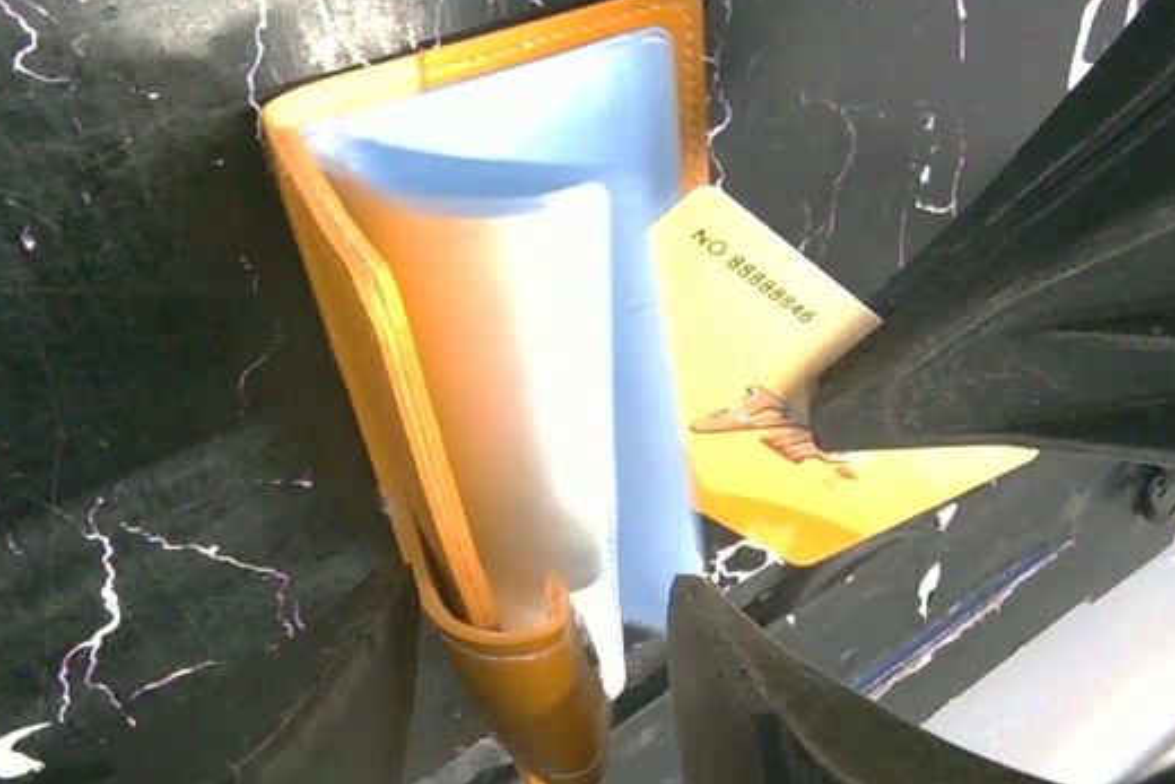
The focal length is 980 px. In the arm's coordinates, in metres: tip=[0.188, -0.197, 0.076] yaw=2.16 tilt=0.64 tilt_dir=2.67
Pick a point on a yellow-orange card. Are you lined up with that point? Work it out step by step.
Yellow-orange card: at (787, 371)
Spot straight below the gripper: (536, 586)
Gap right in the picture ≈ 0.047 m
Gap up in the picture ≈ 0.024 m
Picture right, in the arm's axes = (cos(yaw), sin(yaw)) = (cos(2.16), sin(2.16)) = (-0.556, 0.831)
Picture up, in the arm's axes = (-sin(yaw), cos(yaw)) = (-0.831, -0.556)
Move = gap right · picture right + gap up · picture up = 0.047 · (-0.556, 0.831) + 0.024 · (-0.831, -0.556) = (-0.046, 0.026) m
Goal = tip + move = (0.188, -0.197) + (-0.046, 0.026) = (0.142, -0.171) m
Length of the move = √((-0.046)² + 0.026²) = 0.053 m
Lined up (within 0.02 m)? 0.053 ≥ 0.02, so no
